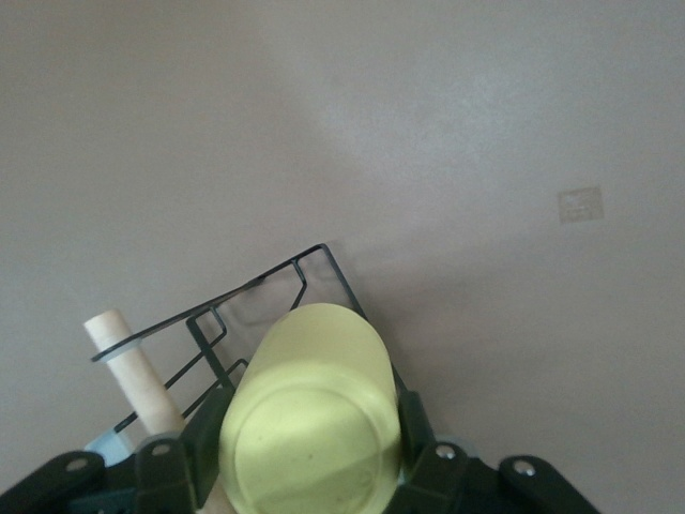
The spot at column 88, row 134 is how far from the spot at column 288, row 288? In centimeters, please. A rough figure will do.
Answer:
Roughly 21 cm.
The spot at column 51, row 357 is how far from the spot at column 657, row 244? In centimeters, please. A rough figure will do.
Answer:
Roughly 51 cm.
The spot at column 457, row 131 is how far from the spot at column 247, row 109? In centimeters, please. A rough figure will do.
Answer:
Roughly 16 cm.
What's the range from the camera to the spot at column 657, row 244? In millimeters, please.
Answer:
Roughly 293 mm.
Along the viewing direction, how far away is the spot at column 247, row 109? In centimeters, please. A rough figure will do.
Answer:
Roughly 32 cm.
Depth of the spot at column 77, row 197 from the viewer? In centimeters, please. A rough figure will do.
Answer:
Roughly 35 cm.
